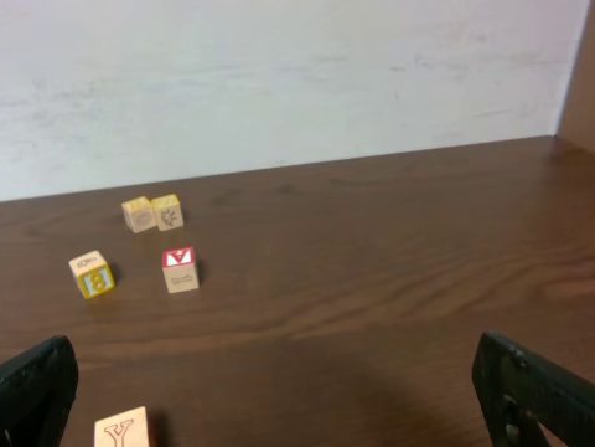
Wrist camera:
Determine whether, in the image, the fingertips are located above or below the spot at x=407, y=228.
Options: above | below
below
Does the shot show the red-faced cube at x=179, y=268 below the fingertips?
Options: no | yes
no
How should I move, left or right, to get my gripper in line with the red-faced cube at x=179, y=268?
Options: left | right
left
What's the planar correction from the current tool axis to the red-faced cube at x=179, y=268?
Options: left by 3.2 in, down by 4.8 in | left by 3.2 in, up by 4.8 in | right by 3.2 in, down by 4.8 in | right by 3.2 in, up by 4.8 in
left by 3.2 in, down by 4.8 in
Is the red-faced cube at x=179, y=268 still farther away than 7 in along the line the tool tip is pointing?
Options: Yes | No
Yes
